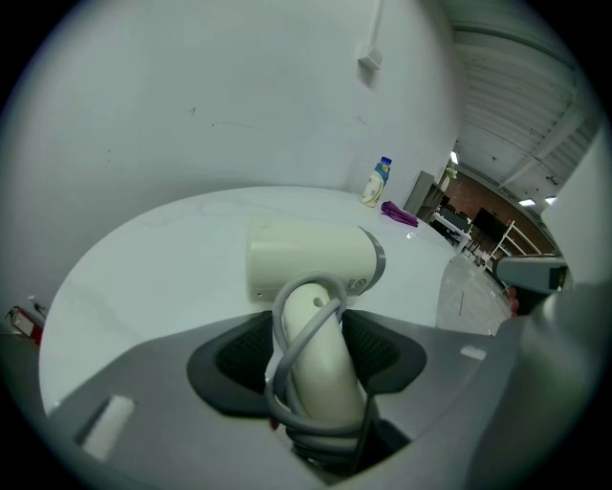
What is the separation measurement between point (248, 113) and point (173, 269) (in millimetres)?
423

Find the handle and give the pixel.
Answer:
(320,368)

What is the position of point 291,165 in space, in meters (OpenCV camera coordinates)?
(-0.051, -0.276, 0.470)

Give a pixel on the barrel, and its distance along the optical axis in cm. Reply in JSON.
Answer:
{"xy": [311, 260], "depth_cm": 9.1}

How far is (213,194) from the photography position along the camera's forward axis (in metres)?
0.34

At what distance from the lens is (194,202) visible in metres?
0.29

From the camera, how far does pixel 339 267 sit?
0.10m

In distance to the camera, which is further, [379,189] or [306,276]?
[379,189]

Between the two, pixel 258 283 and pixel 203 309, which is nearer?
pixel 258 283

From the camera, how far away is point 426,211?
1.45 metres

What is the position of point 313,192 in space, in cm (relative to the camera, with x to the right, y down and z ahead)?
(2.7, -18.6, 51.4)

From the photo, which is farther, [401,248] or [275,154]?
[275,154]

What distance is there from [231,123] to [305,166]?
285 millimetres

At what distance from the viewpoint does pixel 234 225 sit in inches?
10.23

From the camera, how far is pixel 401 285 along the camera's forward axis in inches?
8.94

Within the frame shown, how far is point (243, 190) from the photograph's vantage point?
39.6cm

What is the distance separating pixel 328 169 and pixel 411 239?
415 millimetres

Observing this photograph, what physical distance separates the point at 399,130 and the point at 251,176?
840mm

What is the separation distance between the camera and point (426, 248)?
0.38 metres
